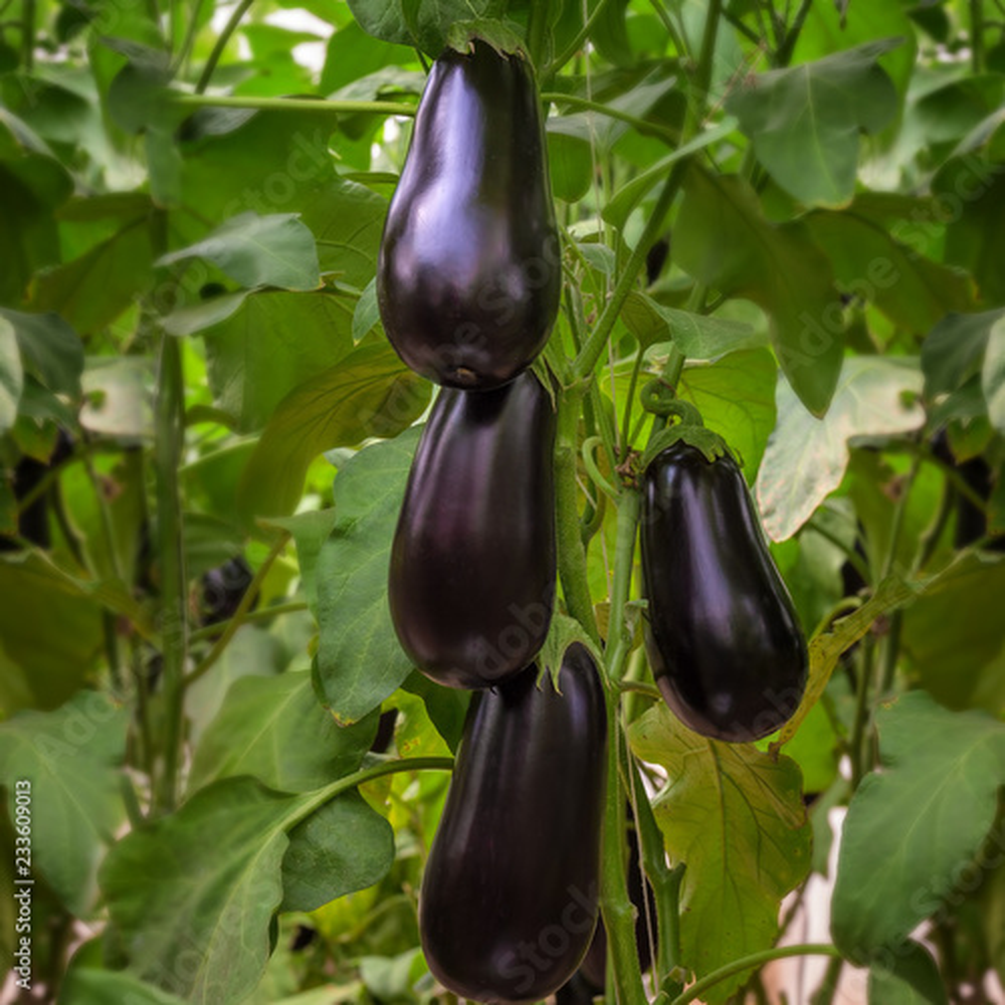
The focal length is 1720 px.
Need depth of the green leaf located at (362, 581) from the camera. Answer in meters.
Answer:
It's 1.063 m away.
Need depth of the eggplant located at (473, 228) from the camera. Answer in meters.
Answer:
It's 0.842 m away.
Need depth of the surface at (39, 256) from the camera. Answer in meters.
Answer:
It's 1.578 m away.
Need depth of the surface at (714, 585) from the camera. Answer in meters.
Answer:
It's 0.958 m away.
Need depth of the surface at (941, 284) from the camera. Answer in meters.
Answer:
It's 1.488 m away.
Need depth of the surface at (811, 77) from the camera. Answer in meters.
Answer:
It's 1.060 m away.
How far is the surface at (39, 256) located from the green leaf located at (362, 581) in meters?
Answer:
Roughly 0.674 m.
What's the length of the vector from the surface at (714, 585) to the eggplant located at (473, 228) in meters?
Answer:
Best guess: 0.251 m.
